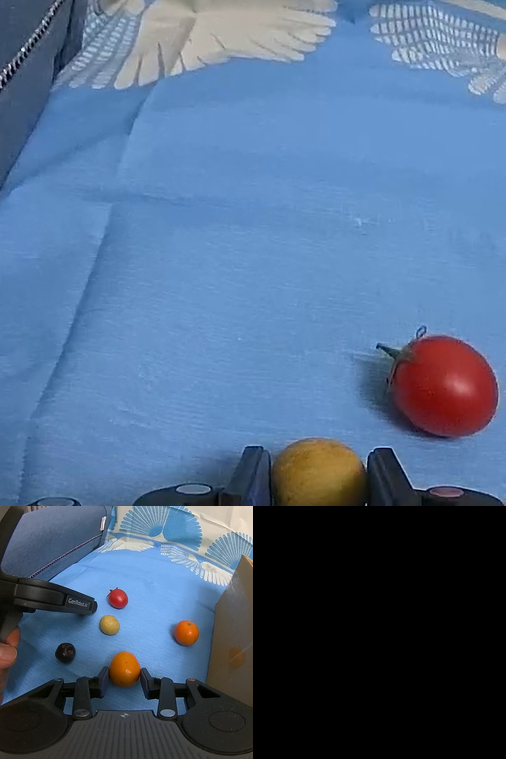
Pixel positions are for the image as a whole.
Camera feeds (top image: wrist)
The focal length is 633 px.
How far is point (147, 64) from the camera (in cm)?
34.6
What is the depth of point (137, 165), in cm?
26.1
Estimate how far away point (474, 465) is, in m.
0.20
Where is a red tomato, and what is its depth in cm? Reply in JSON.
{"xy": [442, 383], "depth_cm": 19.0}
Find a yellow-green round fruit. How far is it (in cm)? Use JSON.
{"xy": [319, 490], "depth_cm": 13.6}
